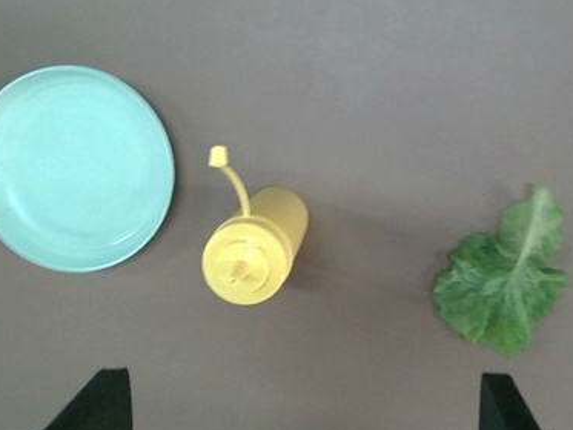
If a divider were set up midway between the leaf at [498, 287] and the yellow squeeze bottle at [249, 254], which compartment would the yellow squeeze bottle at [249, 254] end up in, from the camera's view: right or left?

left

If you packed items into a bag while scanning the picture left to right, would the yellow squeeze bottle at [249, 254] go in after the leaf?

no

